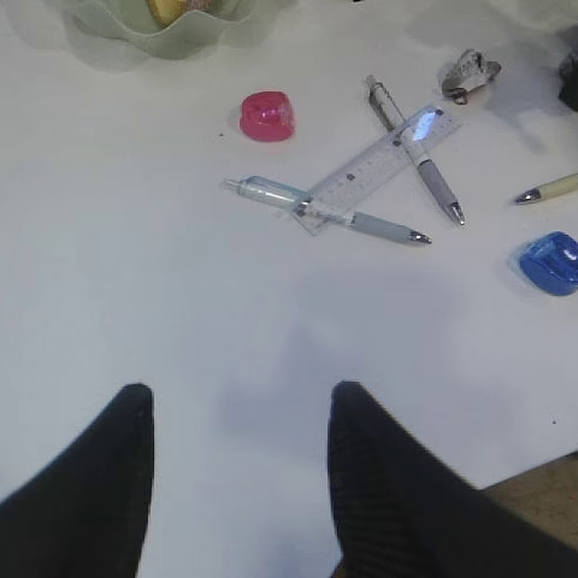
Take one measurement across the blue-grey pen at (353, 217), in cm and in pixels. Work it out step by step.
Actual size ≈ 14.8 cm
Opposite edges: (229, 179), (430, 242)
Size in pixels = sqrt((430 - 229)^2 + (242 - 179)^2) = 211 px
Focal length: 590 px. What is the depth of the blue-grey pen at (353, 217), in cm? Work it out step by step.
Depth = focal length * actual size / size in pixels = 590 * 14.8 / 211 = 41.4 cm
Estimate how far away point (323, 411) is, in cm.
35.4
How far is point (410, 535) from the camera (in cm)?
7.2
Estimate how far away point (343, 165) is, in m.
0.446
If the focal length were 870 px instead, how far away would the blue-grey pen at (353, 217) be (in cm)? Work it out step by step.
Depth = focal length * actual size / size in pixels = 870 * 14.8 / 211 = 61.0 cm
